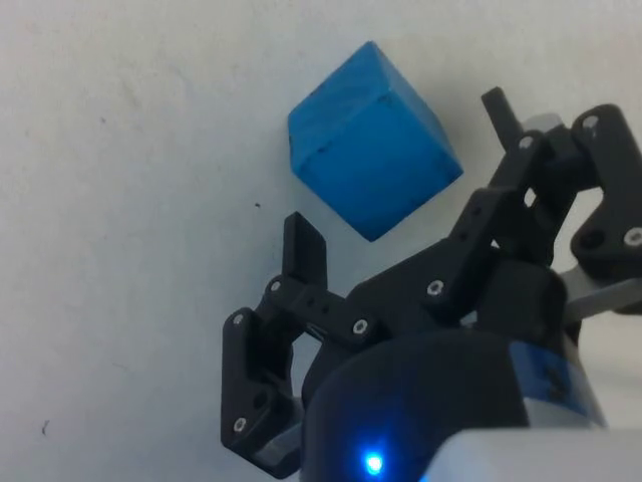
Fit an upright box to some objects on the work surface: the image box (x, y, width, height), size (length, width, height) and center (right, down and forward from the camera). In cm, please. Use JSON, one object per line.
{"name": "blue cube", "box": [288, 42, 174, 199], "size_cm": [5.1, 5.1, 4.9], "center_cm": [2.1, -4.3, 25.5]}

